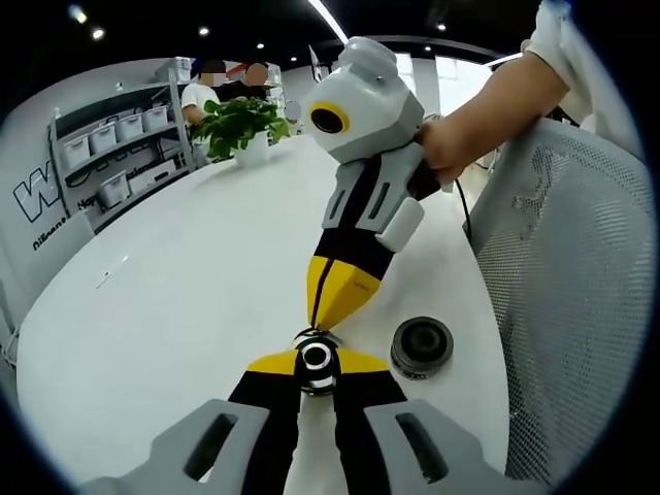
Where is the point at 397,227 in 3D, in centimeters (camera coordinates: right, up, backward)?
(4.0, 1.4, -11.7)

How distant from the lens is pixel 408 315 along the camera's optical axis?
160mm

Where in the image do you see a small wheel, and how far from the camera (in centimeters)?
(316, 358), 12.2 centimeters

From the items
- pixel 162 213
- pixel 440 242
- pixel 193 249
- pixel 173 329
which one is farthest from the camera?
pixel 162 213

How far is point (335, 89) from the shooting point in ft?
0.340

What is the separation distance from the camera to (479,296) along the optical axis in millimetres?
160

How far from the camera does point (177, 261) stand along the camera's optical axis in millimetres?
271

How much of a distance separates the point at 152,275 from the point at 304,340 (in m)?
0.273

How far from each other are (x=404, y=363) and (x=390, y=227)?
0.269ft

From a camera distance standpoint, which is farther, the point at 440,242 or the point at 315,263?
the point at 440,242

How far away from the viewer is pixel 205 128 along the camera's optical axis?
585mm

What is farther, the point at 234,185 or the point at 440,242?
the point at 234,185

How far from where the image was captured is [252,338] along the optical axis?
159mm

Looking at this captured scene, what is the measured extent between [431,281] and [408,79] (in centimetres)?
555.5

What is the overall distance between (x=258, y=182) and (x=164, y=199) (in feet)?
1.513

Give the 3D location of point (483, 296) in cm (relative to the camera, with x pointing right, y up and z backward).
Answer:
(14.3, -4.0, -15.9)

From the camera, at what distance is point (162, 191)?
0.836 metres

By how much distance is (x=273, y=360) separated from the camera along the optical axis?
0.093 metres
